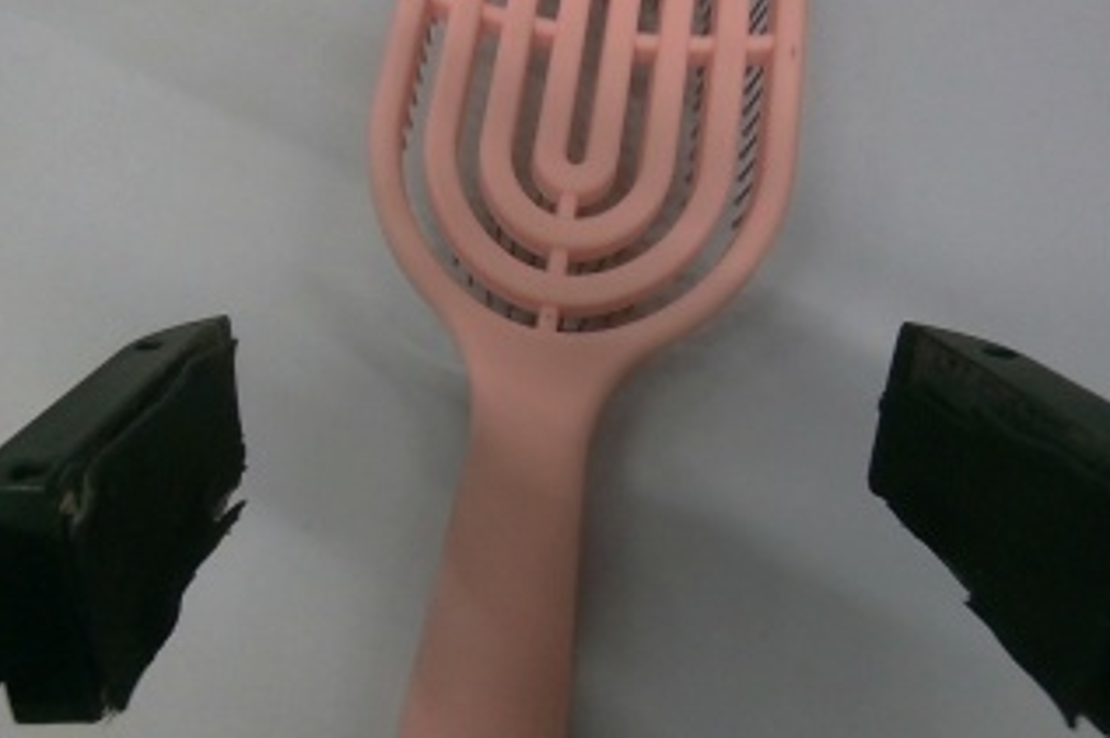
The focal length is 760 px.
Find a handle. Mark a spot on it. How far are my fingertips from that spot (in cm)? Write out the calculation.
Where the fingertips would meet: at (538, 362), depth ≈ 11.2 cm
Handle: at (491, 673), depth ≈ 11.5 cm
Ahead = object depth − fingertip depth = 11.5 − 11.2 = 0.3 cm
Right of the fingertips ≈ -0.7 cm
Down from the fingertips ≈ 4.7 cm
Total distance = √(ahead² + right² + down²) = √(0.3² + (-0.7)² + 4.7²) = 4.8 cm
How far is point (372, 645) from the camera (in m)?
0.139
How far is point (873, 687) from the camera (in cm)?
13.6
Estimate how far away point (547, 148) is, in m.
0.134
